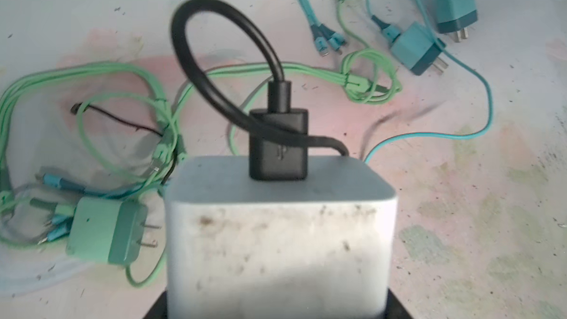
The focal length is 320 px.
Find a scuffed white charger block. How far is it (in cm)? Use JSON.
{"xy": [280, 251], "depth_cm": 6.9}
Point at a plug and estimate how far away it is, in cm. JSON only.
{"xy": [455, 4], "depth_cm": 37.8}
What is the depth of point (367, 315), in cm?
7.5
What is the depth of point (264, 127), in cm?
7.7
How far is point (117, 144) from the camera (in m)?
0.29
